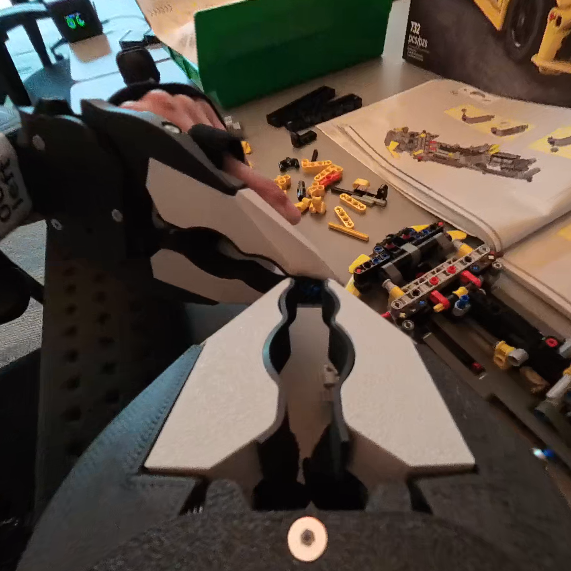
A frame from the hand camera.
Can you measure the surface at (x=504, y=263) to the surface at (x=80, y=48)? Answer in cm. Digits only.
=> 84.4
Can you measure the surface at (x=32, y=104) to the surface at (x=311, y=172)? Answer in cm. Digits only.
=> 120.8
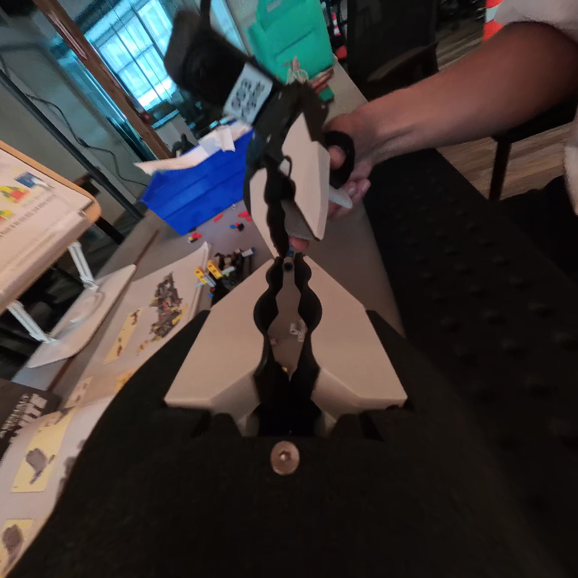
Can you measure the surface at (x=335, y=62) to the surface at (x=151, y=21)? Answer in cm. Digits only.
=> 653.3
Can you measure the surface at (x=532, y=48) to the surface at (x=349, y=58)? Answer in cm. Digits only.
=> 122.3
